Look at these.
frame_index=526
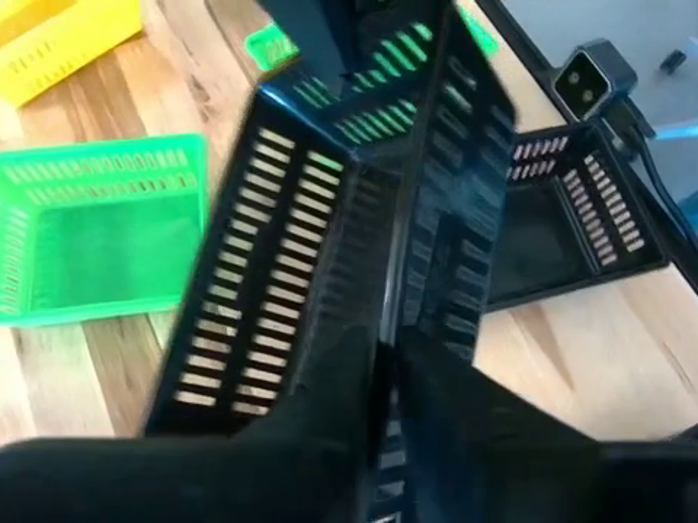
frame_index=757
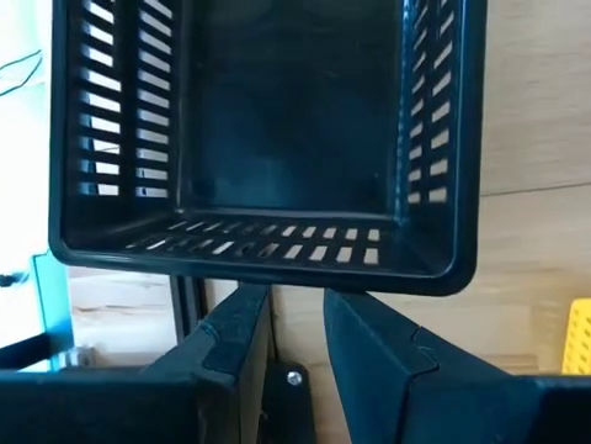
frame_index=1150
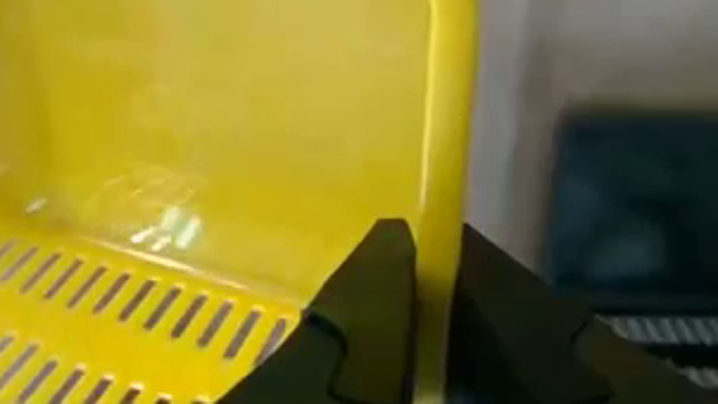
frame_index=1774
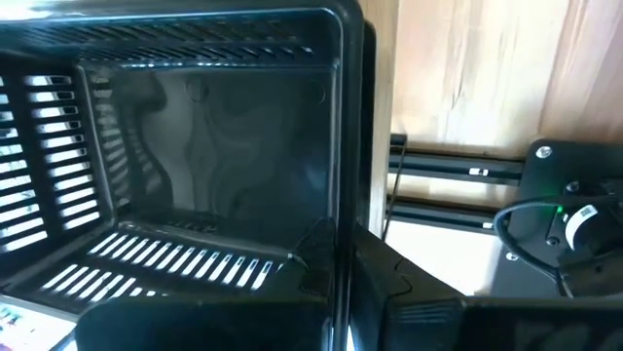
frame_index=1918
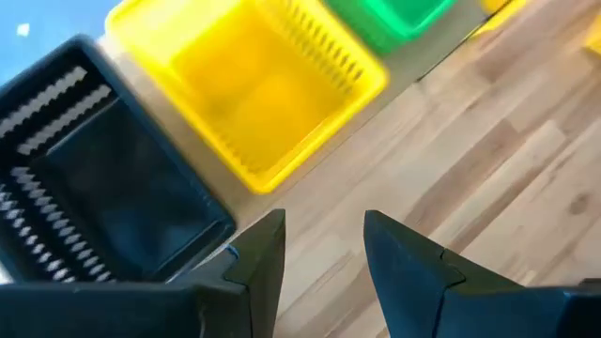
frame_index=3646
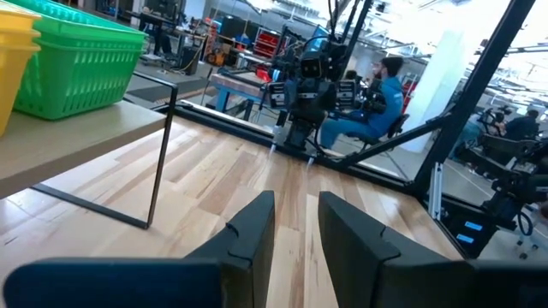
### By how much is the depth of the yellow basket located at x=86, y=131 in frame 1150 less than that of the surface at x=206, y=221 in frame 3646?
8.3 inches

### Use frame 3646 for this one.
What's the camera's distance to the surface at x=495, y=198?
31.6 inches

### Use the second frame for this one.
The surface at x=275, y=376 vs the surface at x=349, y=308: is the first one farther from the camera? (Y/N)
Y

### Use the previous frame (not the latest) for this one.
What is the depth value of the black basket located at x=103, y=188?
9.1 inches

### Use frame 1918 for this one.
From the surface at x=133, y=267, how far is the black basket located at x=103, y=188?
2.5 inches

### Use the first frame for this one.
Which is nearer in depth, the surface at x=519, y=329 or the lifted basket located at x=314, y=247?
the lifted basket located at x=314, y=247

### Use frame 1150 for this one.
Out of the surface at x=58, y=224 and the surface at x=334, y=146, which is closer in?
the surface at x=334, y=146

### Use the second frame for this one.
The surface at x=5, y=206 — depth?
50.0 inches

